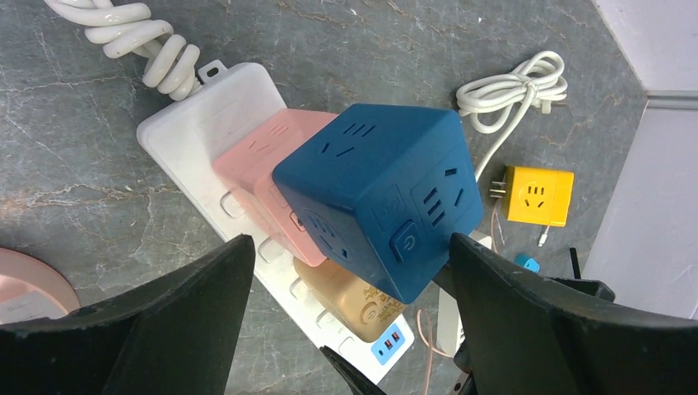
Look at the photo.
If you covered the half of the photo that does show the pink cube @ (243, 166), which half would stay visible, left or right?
right
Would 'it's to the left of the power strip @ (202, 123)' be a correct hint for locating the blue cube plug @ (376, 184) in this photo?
no
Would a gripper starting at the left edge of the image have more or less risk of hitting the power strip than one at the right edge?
more
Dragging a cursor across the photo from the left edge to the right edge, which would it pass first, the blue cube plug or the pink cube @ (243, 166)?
the pink cube
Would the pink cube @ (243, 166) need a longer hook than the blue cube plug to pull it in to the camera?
yes
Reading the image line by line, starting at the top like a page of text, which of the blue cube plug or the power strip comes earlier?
the power strip
